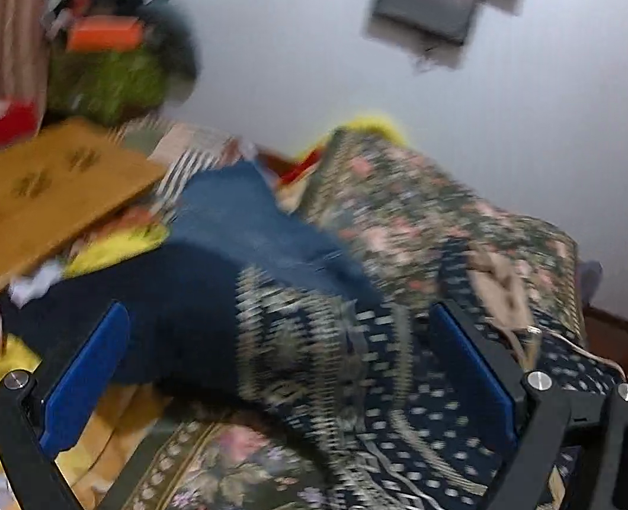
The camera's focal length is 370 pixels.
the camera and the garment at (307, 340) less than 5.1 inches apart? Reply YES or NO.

NO.

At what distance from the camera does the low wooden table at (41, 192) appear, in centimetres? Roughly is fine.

51 centimetres.

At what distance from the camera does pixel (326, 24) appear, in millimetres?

1266 millimetres.

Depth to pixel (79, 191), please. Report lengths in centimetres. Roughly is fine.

56 centimetres.

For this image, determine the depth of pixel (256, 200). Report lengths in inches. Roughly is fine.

17 inches.

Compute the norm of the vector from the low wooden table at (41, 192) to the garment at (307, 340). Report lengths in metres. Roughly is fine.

0.55 metres.

